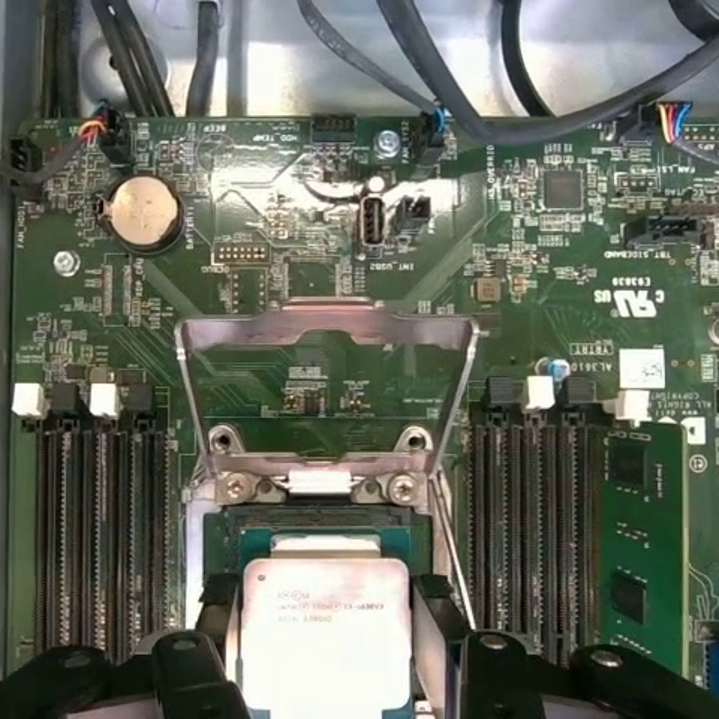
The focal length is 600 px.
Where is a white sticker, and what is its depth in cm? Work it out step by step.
Location: (641, 366)
Endpoints: (619, 369), (665, 369)
Apparent size = 665 - 619 = 46 px
Actual size ≈ 1.4 cm
Distance = focal length · actual size / apparent size = 600 · 1.4 / 46 = 18.3 cm
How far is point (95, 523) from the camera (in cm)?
17.0
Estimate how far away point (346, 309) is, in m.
0.173
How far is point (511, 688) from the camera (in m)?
0.093
